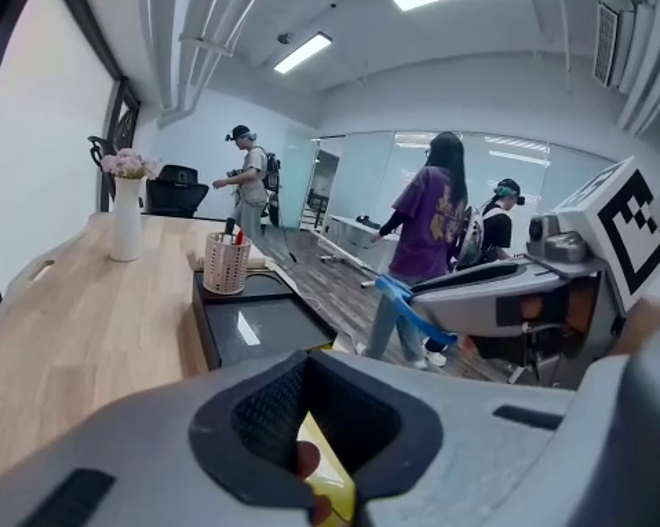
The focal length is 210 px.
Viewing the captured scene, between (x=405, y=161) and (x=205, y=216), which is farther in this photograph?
(x=205, y=216)

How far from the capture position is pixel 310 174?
4.491 m

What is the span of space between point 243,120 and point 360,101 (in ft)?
7.486

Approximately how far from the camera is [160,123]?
2.360 m

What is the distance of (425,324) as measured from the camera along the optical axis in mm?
140

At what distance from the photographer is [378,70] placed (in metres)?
2.777

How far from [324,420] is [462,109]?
3.527m

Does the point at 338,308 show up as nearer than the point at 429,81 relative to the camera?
Yes

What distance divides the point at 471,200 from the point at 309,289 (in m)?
2.306

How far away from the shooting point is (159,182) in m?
1.229

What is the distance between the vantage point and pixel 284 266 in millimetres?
2771

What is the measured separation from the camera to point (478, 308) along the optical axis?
0.120 metres

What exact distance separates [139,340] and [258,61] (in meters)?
4.564

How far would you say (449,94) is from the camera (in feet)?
7.435

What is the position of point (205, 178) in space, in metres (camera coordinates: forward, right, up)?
(3.222, -2.247, 1.561)

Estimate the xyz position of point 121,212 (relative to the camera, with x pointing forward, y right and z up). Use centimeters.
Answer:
(39.0, -55.3, 13.1)

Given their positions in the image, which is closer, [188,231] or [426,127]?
[188,231]

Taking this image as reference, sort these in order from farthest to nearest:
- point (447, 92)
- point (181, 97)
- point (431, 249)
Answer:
point (447, 92) → point (181, 97) → point (431, 249)

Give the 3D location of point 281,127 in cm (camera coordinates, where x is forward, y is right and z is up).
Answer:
(370.0, -94.2, 280.9)

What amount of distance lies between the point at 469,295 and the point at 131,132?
339.4cm

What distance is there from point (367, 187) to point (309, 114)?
2.278 meters

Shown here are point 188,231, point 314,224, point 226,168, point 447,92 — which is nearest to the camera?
point 188,231

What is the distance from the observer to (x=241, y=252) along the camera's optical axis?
349mm
